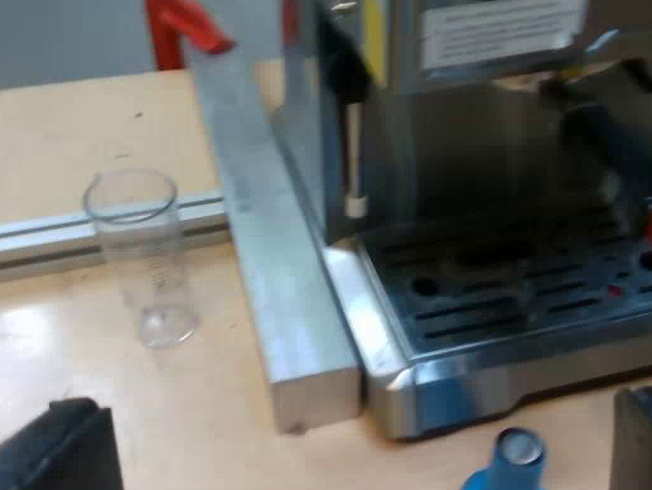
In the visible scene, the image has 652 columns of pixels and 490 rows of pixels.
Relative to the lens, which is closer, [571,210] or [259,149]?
[571,210]

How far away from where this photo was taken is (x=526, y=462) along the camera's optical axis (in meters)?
0.360

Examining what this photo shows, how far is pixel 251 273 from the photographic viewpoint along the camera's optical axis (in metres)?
0.490

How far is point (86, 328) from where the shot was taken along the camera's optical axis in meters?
0.525

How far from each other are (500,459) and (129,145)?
457 mm

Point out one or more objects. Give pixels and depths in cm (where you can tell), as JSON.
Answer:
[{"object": "drip tray", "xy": [535, 294], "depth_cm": 46.3}, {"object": "wooden table", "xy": [42, 370], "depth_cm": 50.0}, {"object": "espresso machine", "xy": [510, 143], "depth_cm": 48.8}, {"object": "measuring glass", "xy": [144, 256]}]

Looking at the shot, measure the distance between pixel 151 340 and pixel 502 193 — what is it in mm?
254

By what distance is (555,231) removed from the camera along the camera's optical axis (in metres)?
0.506

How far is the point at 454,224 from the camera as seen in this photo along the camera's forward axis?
0.514 meters

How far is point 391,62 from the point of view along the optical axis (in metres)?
0.305

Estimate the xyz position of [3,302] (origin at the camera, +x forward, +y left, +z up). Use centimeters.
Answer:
(54.6, 22.5, -4.0)

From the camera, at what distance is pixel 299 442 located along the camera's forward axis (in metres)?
0.452

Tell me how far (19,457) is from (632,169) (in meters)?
0.287

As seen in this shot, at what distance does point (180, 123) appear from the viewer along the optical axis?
71.5 centimetres

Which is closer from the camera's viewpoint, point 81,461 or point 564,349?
point 81,461

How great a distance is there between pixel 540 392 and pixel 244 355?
0.192 m

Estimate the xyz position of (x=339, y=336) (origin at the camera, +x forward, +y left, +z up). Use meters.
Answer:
(0.448, -0.008, -0.054)

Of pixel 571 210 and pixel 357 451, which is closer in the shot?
pixel 357 451
